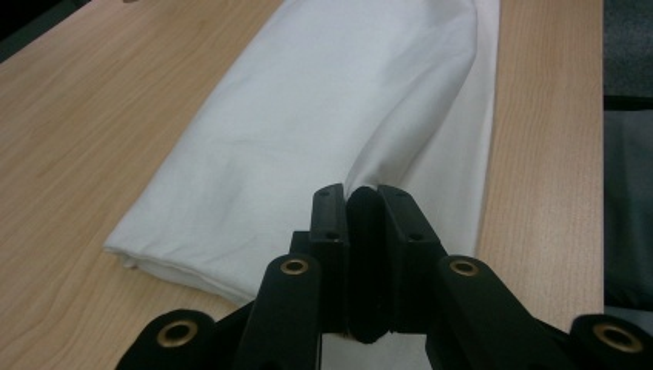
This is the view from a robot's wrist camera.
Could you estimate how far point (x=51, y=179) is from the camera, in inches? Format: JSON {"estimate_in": 9.7}
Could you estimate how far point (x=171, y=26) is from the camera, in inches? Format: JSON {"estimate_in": 14.4}
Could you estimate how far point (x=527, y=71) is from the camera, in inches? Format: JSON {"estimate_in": 8.3}
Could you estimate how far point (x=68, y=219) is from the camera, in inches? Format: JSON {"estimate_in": 8.5}
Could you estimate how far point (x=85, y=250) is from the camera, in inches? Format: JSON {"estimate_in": 7.8}
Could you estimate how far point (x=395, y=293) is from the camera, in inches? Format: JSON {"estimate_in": 3.0}
